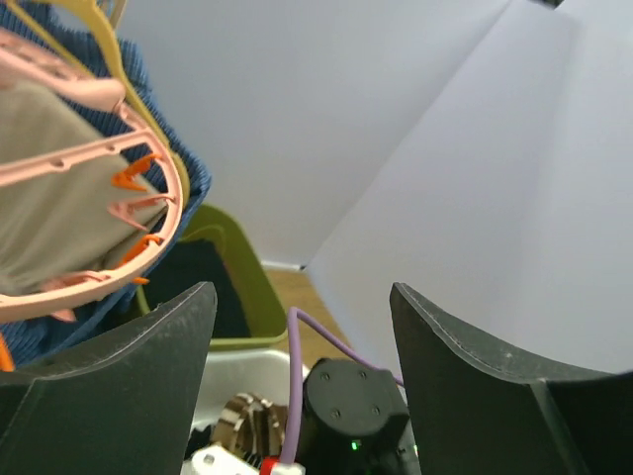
The range from the camera to the point at (149, 116) is 44.8 centimetres.
In camera coordinates, the point at (136, 332) has a depth of 9.4 centimetres.
The photo places the point at (429, 96) at a depth of 103.7 centimetres.
